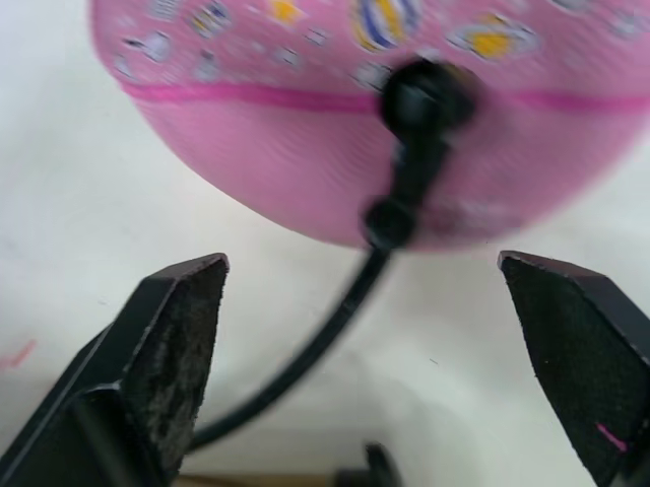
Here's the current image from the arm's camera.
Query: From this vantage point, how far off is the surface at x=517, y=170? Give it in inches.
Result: The depth is 3.7 in.
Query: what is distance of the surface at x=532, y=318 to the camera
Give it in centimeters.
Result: 8.7 cm from the camera.
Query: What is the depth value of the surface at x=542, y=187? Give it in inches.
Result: 3.7 in from the camera.
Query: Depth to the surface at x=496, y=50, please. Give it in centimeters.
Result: It's 8.7 cm away.
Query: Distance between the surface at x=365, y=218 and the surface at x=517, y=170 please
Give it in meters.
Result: roughly 0.038 m
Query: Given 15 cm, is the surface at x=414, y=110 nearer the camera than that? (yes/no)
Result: Yes
